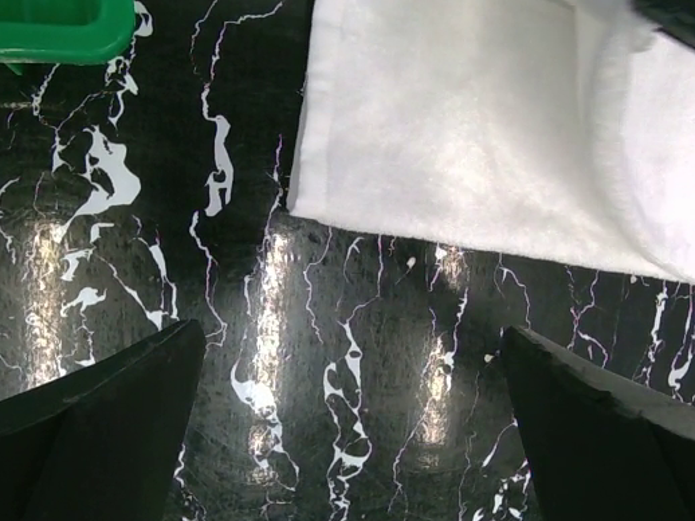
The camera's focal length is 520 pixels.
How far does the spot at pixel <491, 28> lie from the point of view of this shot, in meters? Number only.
0.316

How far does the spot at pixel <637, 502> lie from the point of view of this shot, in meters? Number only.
0.079

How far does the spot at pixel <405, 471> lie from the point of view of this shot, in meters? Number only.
0.341

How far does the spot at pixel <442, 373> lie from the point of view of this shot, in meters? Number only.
0.341

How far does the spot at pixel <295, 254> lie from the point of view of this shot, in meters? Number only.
0.298

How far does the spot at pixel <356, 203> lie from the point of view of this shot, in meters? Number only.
0.297

